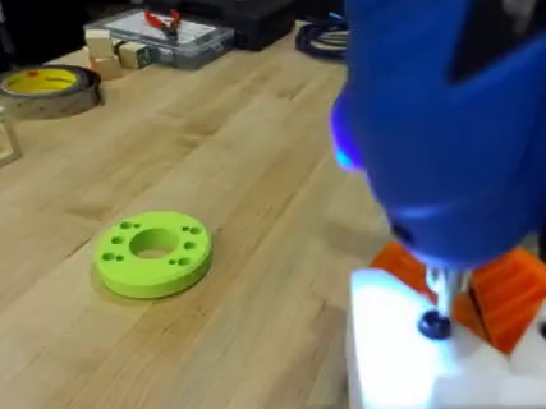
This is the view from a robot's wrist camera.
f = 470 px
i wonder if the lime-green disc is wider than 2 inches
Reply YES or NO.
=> YES
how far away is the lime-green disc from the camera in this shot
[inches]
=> 15.4 inches
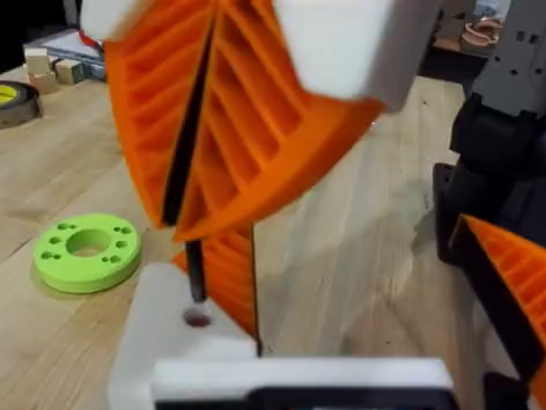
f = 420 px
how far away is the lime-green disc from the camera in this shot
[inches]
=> 15.5 inches
